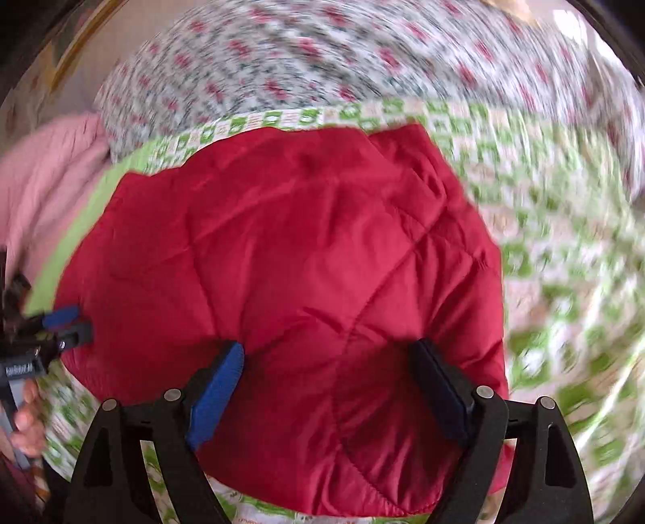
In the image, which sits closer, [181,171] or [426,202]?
[426,202]

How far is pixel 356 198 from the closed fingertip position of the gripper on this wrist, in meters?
0.080

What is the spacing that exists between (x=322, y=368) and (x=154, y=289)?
0.101 metres

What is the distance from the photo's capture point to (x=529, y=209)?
0.670 feet

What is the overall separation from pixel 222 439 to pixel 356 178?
0.510ft

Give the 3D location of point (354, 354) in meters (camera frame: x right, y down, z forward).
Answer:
(0.012, 0.033, 0.101)

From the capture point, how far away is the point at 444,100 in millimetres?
336

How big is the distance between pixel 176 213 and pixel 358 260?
13.7 centimetres

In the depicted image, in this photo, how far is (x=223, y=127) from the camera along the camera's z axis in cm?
43.7

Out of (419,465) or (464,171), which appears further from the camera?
(464,171)

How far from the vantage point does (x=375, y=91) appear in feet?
1.215

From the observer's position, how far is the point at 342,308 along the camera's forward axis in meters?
0.104

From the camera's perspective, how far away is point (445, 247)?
0.114m

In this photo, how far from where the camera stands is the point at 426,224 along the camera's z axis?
0.124m

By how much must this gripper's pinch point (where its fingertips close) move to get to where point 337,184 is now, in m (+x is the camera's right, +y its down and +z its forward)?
(0.005, -0.090, 0.009)

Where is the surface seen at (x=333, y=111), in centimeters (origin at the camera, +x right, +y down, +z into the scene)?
(1.2, -31.3, 39.6)

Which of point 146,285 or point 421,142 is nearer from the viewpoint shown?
point 146,285

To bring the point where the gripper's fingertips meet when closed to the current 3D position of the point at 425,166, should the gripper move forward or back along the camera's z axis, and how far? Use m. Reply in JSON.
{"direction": "forward", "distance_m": 0.024}

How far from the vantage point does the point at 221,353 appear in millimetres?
91

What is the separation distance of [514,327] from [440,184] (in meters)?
0.117

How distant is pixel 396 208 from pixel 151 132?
28.88 inches

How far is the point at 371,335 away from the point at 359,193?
7.8 cm

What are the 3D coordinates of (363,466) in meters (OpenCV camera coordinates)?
(0.014, 0.075, 0.076)

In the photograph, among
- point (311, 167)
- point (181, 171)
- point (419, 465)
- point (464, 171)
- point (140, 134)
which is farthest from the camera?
point (140, 134)

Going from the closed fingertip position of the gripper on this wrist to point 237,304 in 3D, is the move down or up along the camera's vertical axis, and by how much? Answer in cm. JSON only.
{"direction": "up", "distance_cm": 2.3}

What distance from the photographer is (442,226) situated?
0.398ft

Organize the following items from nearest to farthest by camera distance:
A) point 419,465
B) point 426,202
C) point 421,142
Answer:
point 419,465
point 426,202
point 421,142
